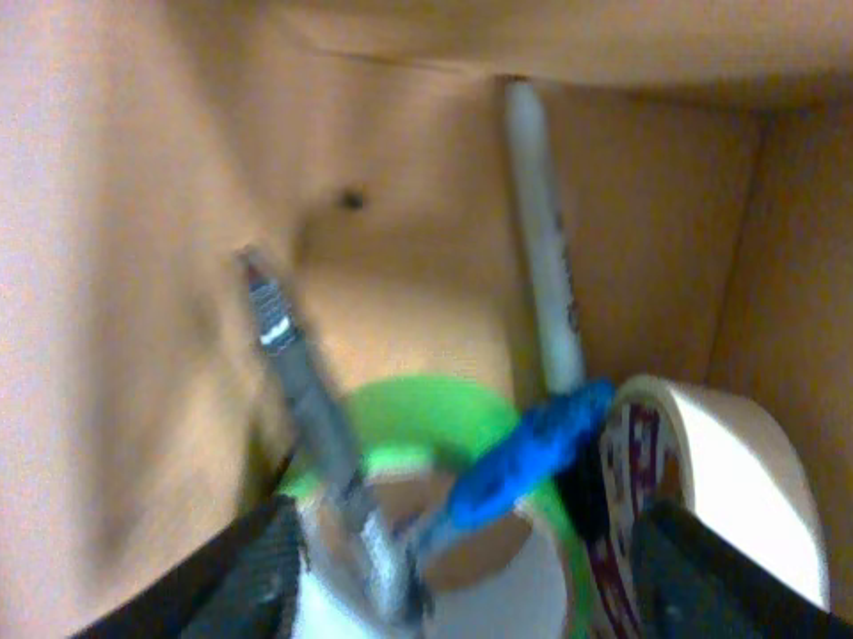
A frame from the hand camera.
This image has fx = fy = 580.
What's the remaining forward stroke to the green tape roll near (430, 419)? For the fingertips to be even with the green tape roll near (430, 419), the arm must advance 5.4 cm.
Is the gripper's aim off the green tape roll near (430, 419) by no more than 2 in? Yep
